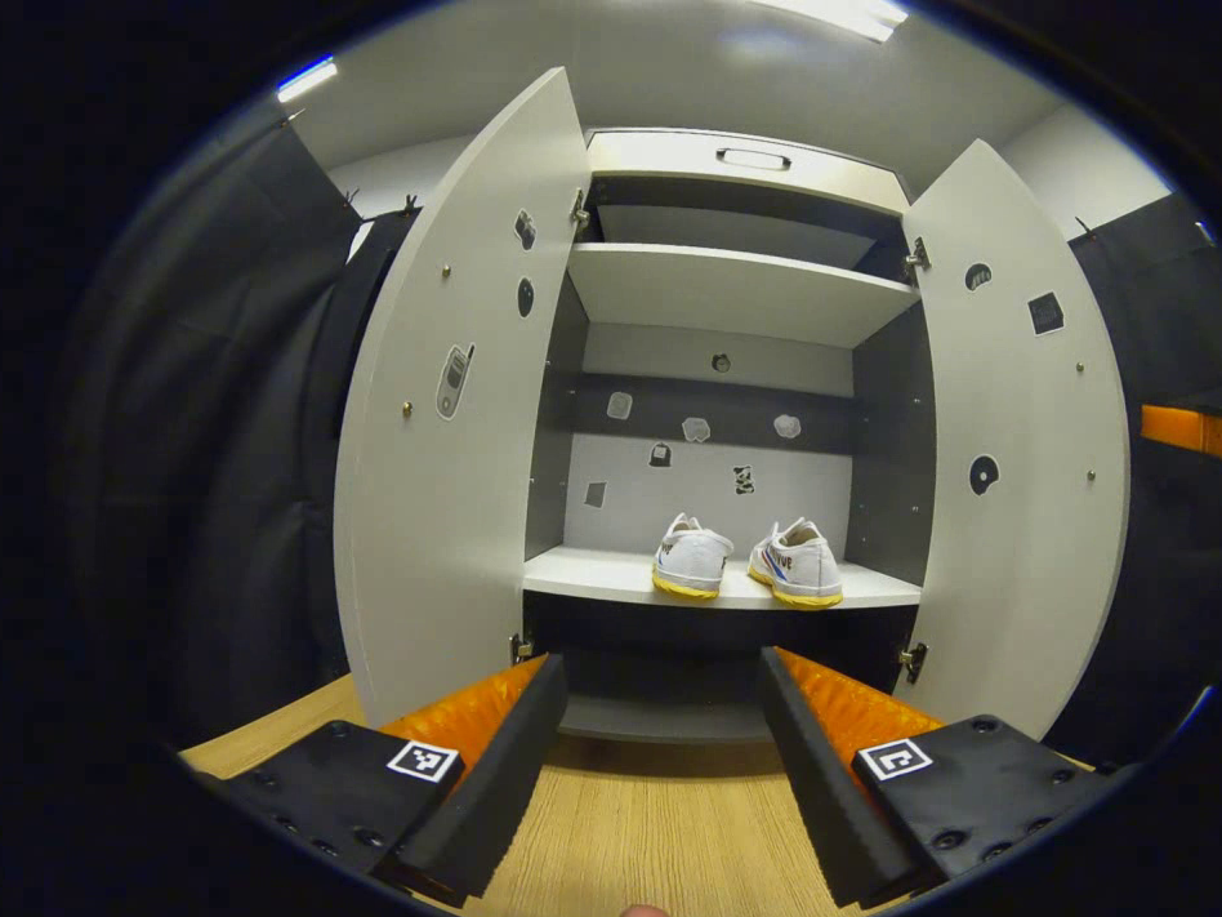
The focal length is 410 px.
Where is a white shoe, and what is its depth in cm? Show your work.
Pixel: (694, 550)
Opposite edges: (658, 546), (723, 568)
Size in pixels = √((723 - 658)² + (568 - 546)²) = 69 px
Actual size ≈ 6.9 cm
Depth = focal length · actual size / size in pixels = 410 · 6.9 / 69 = 41.0 cm
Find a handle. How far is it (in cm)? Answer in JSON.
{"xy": [762, 165], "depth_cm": 44.2}
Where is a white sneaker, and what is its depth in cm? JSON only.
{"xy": [792, 559], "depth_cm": 37.8}
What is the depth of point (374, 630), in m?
0.169
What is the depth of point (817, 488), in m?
0.698
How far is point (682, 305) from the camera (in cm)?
60.2
